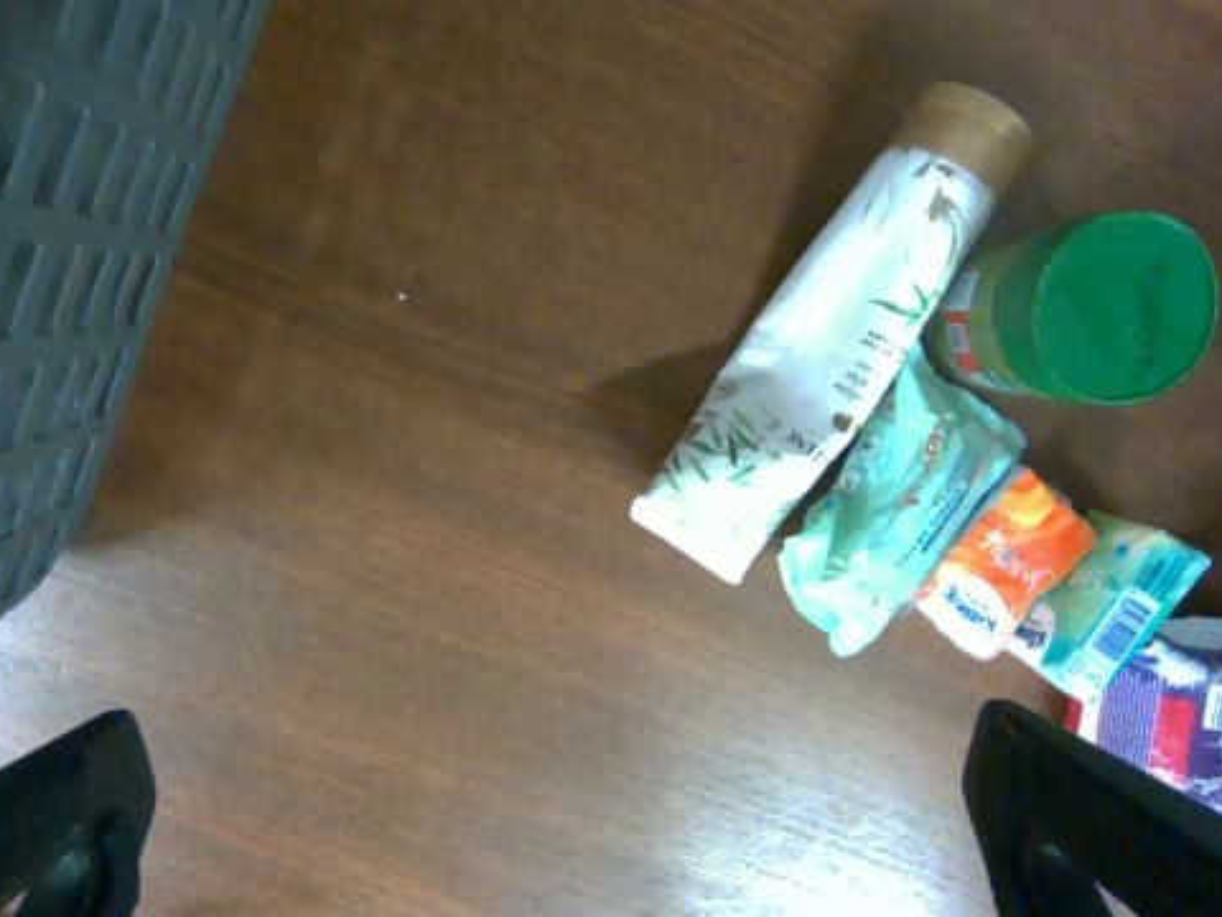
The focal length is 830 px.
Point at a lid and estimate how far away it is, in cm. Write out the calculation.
Position in the image: (1126, 309)
Endpoints: (1125, 215), (1125, 401)
Size in pixels = 401 - 215 = 186 px
Real size ≈ 6.3 cm
Depth = focal length · real size / size in pixels = 830 · 6.3 / 186 = 28.1 cm
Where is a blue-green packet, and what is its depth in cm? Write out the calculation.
Position in the image: (938, 447)
Endpoints: (804, 615), (973, 395)
Size in pixels = √((973 - 804)² + (615 - 395)²) = 277 px
Real size ≈ 11.9 cm
Depth = focal length · real size / size in pixels = 830 · 11.9 / 277 = 35.7 cm
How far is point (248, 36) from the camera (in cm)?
31.8
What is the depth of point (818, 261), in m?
0.33
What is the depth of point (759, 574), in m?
0.38
